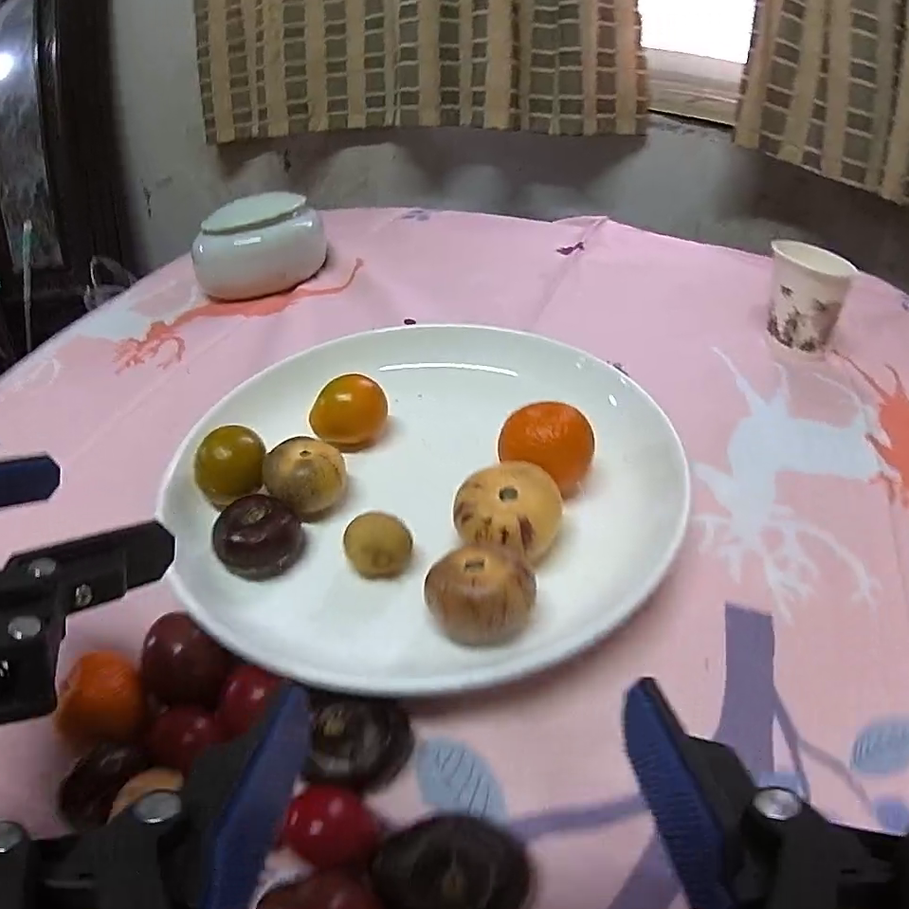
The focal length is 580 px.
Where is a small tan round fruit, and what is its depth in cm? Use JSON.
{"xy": [479, 591], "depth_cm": 20.8}
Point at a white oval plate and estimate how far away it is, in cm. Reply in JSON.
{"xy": [321, 626], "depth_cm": 23.7}
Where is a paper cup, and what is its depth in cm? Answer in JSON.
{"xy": [810, 279], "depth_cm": 34.3}
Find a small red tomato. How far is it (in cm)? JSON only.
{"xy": [332, 827], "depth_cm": 16.1}
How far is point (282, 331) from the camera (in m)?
0.43
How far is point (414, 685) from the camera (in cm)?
18.5
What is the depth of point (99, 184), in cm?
104.8
